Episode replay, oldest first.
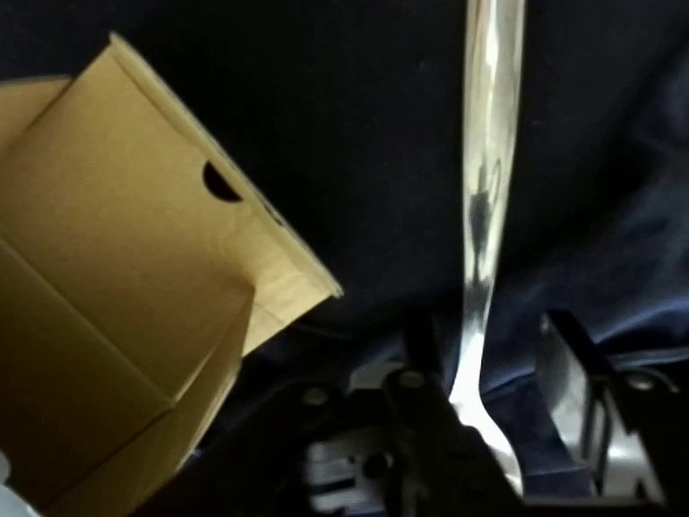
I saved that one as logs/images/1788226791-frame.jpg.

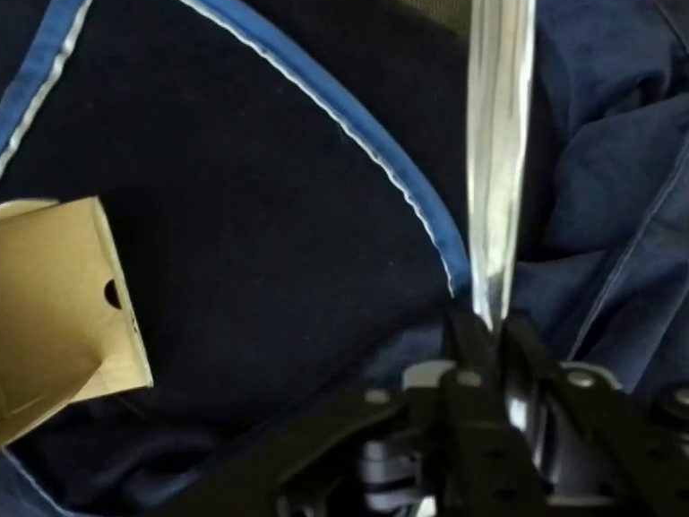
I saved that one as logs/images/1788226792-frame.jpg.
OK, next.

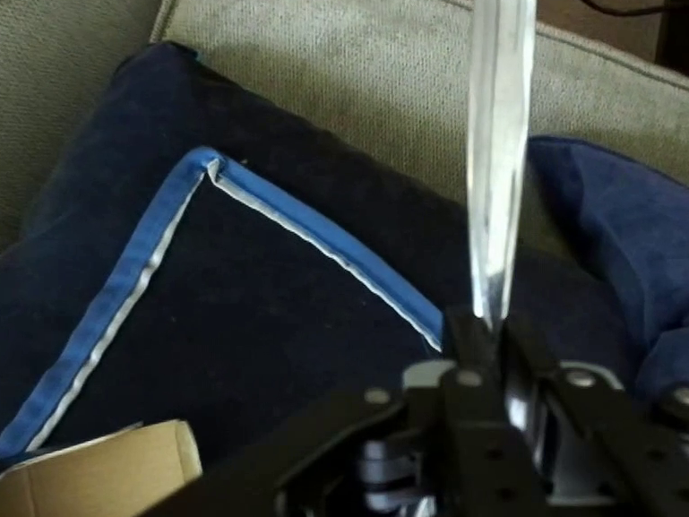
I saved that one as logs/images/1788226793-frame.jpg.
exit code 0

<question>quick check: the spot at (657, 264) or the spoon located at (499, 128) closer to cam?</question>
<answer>spoon located at (499, 128)</answer>
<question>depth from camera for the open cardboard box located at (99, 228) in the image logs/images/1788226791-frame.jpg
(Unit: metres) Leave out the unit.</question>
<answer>0.186</answer>
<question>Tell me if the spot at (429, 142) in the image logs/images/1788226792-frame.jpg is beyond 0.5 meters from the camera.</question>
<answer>no</answer>
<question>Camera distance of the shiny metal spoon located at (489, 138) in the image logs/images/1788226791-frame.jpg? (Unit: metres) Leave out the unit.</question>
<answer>0.175</answer>
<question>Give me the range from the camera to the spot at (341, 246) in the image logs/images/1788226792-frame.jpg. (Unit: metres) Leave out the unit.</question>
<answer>0.317</answer>
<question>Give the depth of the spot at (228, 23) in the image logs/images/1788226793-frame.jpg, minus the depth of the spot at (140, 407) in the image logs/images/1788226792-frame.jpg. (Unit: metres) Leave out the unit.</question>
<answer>0.175</answer>
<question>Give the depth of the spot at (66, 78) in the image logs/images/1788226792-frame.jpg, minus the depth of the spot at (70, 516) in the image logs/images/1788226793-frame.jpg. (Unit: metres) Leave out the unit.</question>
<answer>0.058</answer>
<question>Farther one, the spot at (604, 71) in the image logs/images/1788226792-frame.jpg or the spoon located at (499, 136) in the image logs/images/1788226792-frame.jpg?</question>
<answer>spot at (604, 71) in the image logs/images/1788226792-frame.jpg</answer>
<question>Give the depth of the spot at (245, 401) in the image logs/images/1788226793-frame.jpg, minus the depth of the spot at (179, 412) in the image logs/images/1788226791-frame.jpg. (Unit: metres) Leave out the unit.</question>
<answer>0.109</answer>
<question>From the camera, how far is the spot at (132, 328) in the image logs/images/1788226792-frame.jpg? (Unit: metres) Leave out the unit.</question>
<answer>0.285</answer>
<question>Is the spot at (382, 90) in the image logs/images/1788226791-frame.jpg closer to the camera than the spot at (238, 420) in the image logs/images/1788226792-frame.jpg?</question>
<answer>yes</answer>
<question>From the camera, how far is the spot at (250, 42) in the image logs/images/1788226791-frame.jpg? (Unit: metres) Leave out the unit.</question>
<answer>0.183</answer>
